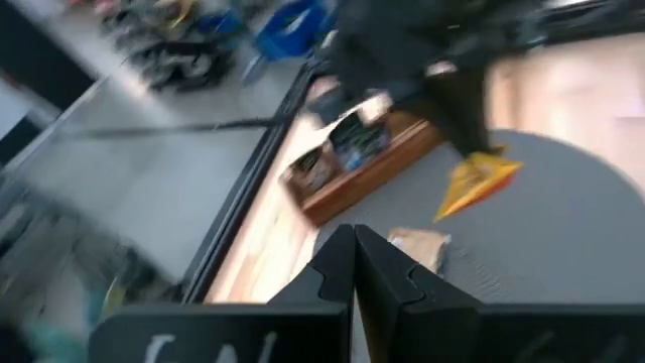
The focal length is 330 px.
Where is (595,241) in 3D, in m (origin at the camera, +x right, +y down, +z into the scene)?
(0.271, 0.057, 0.324)

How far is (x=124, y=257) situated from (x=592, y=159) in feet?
4.769

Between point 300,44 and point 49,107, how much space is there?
309.1cm

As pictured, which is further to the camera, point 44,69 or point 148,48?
point 44,69

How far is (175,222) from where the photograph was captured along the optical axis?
2.010 metres

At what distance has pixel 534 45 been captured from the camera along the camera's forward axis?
1.663 ft

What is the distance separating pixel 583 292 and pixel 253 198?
1.502 ft

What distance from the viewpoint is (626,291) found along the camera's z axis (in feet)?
0.957

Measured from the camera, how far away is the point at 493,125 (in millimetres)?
461

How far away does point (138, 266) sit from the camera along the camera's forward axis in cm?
129.1

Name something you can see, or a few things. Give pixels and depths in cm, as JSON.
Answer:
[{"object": "packet", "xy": [474, 182], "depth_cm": 19.2}]

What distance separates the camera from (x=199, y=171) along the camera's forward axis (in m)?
2.239

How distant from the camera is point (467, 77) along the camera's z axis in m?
0.183

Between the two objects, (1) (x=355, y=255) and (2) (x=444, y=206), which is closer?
(1) (x=355, y=255)

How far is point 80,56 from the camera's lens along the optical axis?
403.0 cm

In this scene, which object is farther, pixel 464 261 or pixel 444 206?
pixel 464 261

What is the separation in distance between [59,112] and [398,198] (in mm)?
4603

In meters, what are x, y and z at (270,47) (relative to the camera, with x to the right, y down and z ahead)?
(-0.449, -1.123, 2.676)
